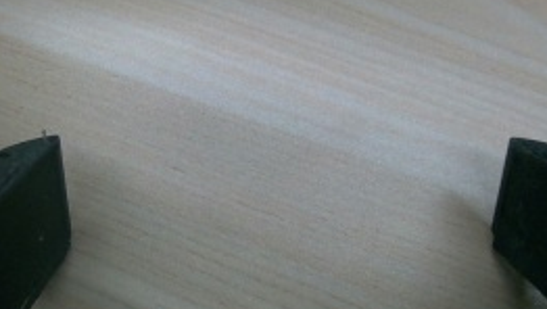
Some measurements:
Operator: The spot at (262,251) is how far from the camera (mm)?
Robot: That's 99mm.
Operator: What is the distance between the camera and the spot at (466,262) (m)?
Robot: About 0.101m.
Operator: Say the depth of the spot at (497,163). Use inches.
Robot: The camera is 4.4in from the spot at (497,163).
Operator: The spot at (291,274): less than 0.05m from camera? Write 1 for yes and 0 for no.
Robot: 0
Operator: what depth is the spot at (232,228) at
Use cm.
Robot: Roughly 10.0cm from the viewpoint.
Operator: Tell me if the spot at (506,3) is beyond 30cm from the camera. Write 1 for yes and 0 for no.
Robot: 0
